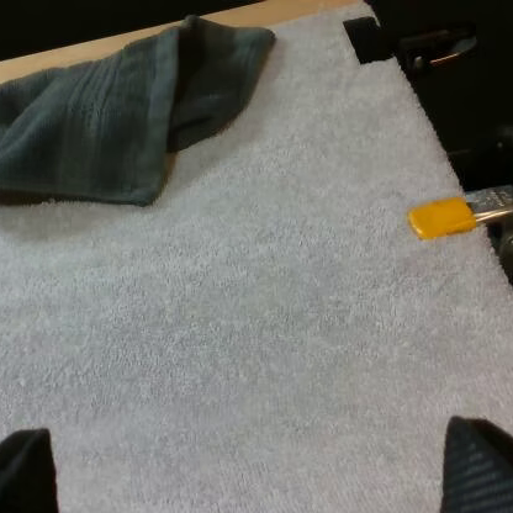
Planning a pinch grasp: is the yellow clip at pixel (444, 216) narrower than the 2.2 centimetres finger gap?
no
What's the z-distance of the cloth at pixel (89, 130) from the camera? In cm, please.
52
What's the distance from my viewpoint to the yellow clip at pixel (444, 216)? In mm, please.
438
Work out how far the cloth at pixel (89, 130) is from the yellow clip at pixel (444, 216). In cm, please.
24
